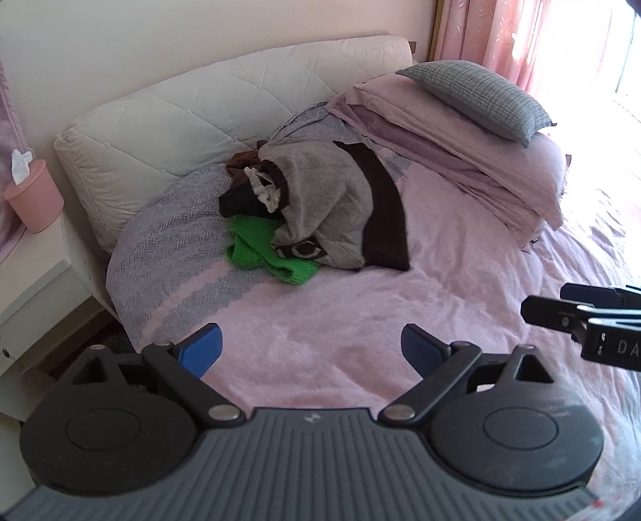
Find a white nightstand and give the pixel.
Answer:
(36, 280)

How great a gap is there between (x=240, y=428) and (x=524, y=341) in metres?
0.621

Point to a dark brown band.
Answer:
[388,213]

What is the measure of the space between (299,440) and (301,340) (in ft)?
1.373

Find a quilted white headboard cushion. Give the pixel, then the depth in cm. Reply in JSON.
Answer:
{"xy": [200, 120], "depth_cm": 63.3}

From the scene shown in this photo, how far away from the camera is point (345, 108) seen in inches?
33.37

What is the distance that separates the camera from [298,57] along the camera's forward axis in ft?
2.613

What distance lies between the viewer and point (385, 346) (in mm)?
456

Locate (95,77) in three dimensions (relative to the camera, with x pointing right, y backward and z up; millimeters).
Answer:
(-494, -452, 413)

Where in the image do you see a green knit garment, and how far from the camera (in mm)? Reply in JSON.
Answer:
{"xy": [264, 249], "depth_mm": 527}

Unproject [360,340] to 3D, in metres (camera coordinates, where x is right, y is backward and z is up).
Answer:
(0.075, -0.466, -0.130)

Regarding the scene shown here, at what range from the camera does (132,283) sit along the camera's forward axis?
1.724 ft

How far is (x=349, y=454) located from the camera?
5.0 cm

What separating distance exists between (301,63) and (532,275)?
88.8cm

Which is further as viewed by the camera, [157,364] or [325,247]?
[325,247]

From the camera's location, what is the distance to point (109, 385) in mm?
62

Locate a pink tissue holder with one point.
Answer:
(34, 196)

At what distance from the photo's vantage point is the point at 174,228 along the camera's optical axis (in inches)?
23.46

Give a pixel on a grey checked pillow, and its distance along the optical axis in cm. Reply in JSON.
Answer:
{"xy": [480, 95], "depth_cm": 61.5}

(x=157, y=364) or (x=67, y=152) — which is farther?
(x=67, y=152)

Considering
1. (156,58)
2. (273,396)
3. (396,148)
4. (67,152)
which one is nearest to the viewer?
(273,396)

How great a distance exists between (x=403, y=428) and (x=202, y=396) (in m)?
0.049

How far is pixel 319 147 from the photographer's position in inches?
23.40
